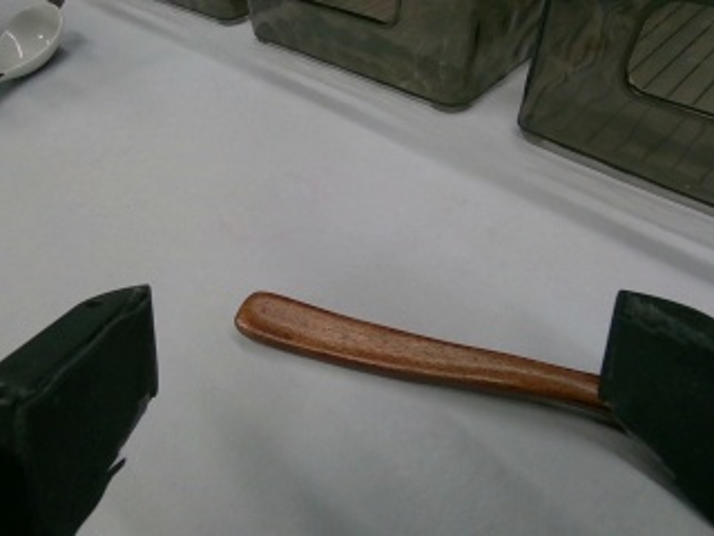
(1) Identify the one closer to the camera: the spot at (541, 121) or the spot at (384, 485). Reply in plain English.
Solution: From the camera's viewpoint, the closer of the spot at (541, 121) and the spot at (384, 485) is the spot at (384, 485).
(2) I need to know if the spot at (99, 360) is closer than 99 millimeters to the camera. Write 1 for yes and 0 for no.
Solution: 1
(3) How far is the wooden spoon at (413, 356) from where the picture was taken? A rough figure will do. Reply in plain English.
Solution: The camera sees the wooden spoon at (413, 356) at a depth of 136 millimeters.
